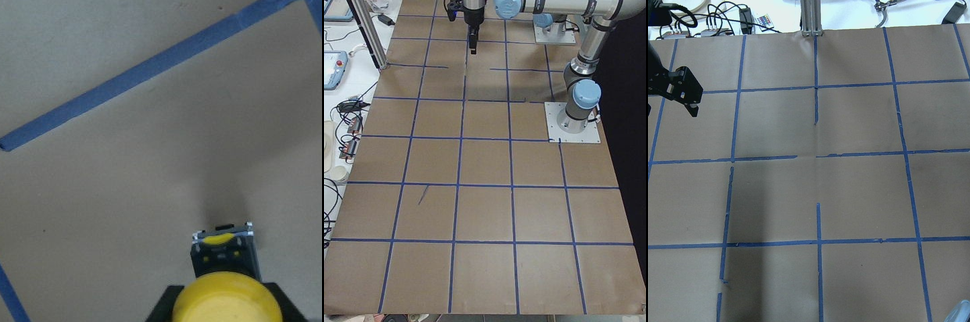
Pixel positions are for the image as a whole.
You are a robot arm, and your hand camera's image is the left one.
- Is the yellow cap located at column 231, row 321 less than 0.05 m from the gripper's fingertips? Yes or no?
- Yes.
